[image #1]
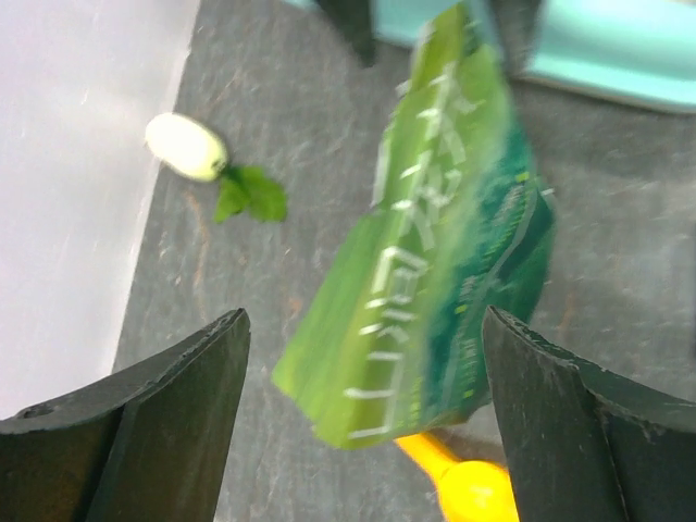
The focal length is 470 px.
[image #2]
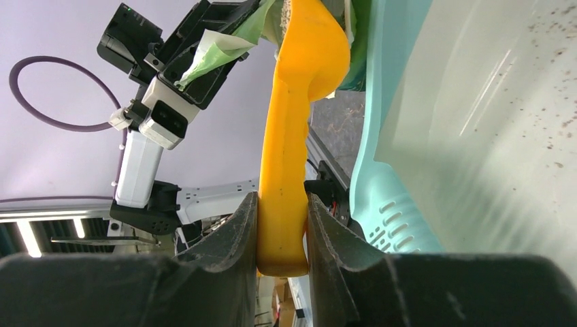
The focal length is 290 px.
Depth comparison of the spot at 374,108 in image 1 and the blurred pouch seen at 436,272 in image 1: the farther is the spot at 374,108 in image 1.
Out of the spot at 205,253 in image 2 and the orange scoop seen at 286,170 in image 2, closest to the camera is the spot at 205,253 in image 2.
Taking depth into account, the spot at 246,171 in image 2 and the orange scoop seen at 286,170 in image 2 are 33.2 inches apart.
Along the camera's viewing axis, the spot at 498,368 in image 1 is 5.1 inches out.
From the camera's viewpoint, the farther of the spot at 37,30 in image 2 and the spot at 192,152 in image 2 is the spot at 192,152 in image 2.
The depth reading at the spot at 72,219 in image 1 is 22.4 inches.
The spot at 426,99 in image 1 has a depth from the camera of 9.1 inches.
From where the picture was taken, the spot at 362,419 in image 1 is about 8.6 inches away.
